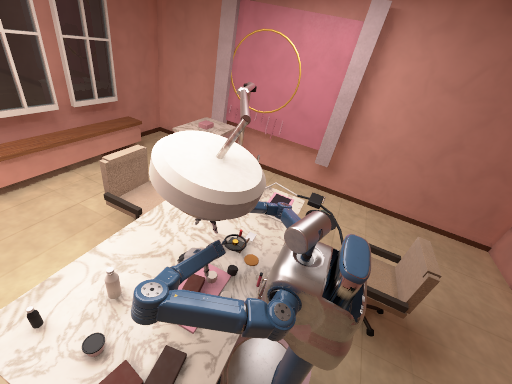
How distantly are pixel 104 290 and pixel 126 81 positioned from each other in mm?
4120

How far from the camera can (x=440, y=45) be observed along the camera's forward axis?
3.114 meters

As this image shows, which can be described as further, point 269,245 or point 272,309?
point 269,245

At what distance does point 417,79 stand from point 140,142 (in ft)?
15.899

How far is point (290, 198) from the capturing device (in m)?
2.664

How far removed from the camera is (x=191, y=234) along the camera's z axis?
194.4 centimetres

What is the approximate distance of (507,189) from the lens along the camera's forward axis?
3.493 m

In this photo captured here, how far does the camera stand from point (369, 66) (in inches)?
137.87

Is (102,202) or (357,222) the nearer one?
(102,202)

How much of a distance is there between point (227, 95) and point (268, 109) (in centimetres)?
78.6

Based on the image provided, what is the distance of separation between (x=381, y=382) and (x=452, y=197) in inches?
122.61

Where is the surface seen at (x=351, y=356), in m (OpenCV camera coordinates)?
(0.849, 1.462, 2.148)

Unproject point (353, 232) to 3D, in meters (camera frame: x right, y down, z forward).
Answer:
(1.489, 0.618, 3.692)

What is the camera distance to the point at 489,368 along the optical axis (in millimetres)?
2296

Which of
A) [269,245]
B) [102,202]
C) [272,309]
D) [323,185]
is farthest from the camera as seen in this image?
[323,185]

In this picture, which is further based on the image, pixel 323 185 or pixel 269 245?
pixel 323 185

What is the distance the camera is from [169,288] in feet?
2.930

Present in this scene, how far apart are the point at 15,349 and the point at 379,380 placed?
2485 mm

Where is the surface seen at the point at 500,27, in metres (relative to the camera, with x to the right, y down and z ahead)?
(2.878, -1.936, 2.846)

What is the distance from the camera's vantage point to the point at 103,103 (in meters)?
4.085

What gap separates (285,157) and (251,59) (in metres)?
1.767

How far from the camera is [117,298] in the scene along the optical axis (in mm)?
1408

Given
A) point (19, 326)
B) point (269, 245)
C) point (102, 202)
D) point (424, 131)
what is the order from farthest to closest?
point (424, 131), point (102, 202), point (269, 245), point (19, 326)
